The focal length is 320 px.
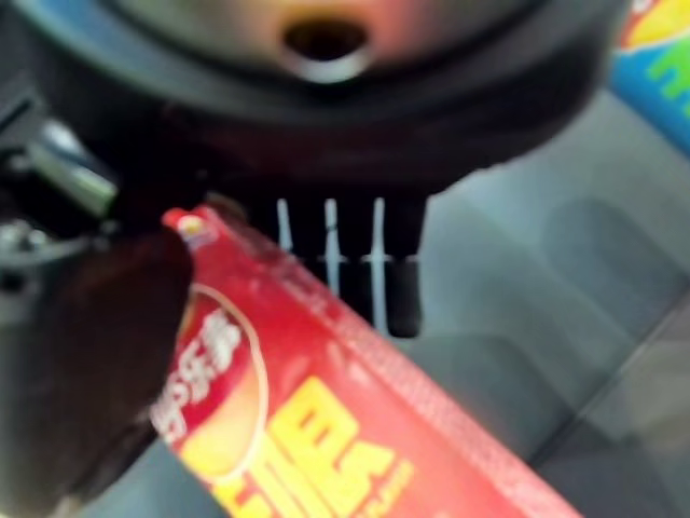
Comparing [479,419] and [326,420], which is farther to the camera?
[479,419]

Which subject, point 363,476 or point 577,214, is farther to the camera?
point 577,214

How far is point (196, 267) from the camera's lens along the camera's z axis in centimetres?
9.3

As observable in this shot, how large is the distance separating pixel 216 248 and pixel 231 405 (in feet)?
0.139

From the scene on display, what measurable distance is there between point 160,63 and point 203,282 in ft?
0.193

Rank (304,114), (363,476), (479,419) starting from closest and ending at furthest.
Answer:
(304,114) < (363,476) < (479,419)

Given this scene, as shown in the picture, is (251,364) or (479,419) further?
(479,419)

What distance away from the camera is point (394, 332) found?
0.397 feet

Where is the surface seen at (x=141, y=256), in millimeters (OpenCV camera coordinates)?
(-42, -3, 68)

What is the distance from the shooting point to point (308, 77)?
0.046 metres

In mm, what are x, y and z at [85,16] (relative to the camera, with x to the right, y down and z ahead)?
(-32, -32, 40)

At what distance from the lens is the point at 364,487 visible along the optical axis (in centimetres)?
7.5

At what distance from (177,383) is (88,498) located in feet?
0.111

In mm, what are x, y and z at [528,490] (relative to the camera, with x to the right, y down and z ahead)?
(42, 50, 74)

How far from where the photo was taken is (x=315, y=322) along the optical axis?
0.270 ft

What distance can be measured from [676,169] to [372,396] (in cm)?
29.0

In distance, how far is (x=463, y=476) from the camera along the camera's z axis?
7.2 centimetres

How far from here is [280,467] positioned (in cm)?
8.0

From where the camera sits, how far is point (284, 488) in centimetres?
7.9

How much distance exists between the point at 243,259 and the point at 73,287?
3.8 centimetres

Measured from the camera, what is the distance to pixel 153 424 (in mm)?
91

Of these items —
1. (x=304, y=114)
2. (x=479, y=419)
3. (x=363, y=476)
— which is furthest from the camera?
(x=479, y=419)

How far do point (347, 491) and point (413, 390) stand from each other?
0.091ft
